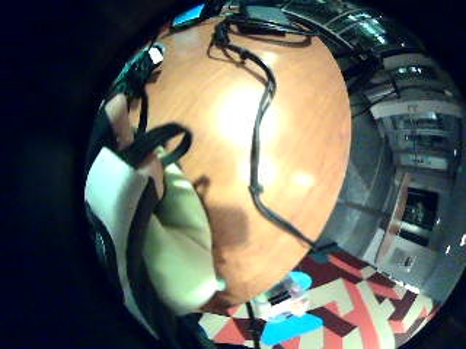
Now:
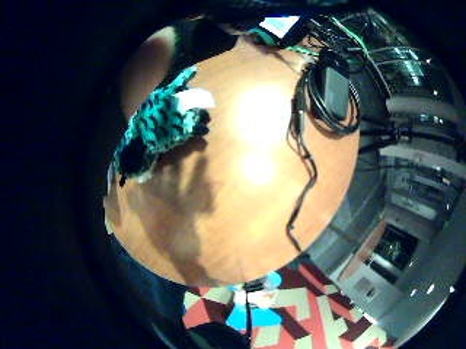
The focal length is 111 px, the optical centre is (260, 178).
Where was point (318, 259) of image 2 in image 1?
[346, 244]
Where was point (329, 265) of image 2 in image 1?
[360, 246]
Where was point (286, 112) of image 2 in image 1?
[204, 40]
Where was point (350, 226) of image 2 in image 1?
[369, 199]
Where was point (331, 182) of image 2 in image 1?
[315, 94]
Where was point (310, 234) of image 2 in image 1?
[323, 202]
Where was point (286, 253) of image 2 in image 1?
[288, 250]
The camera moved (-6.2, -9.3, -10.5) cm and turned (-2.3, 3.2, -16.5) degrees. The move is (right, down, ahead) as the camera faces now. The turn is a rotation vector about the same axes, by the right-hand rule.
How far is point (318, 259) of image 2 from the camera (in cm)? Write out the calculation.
In image 1: (346, 244)
Lens distortion: too large to triangulate
Depth ≈ 207.8 cm
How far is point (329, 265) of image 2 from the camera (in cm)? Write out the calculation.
In image 1: (360, 246)
Lens distortion: too large to triangulate
Depth ≈ 213.7 cm
